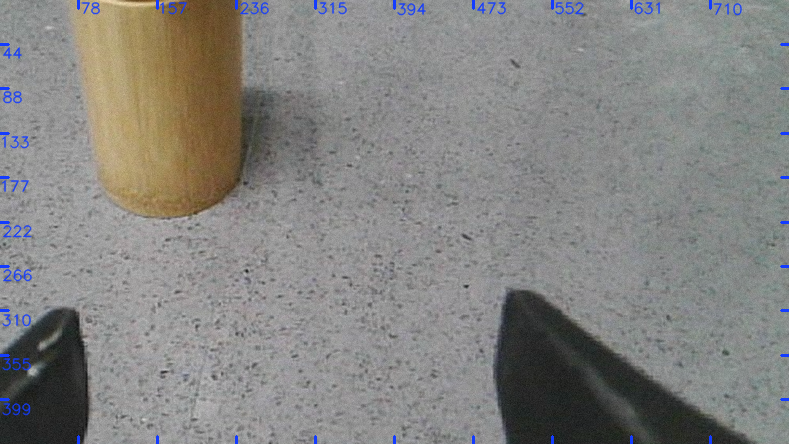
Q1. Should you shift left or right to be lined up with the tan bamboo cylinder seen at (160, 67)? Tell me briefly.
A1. From what I can see, left.

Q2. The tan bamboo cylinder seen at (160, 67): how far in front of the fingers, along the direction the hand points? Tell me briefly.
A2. 0.235 m more.

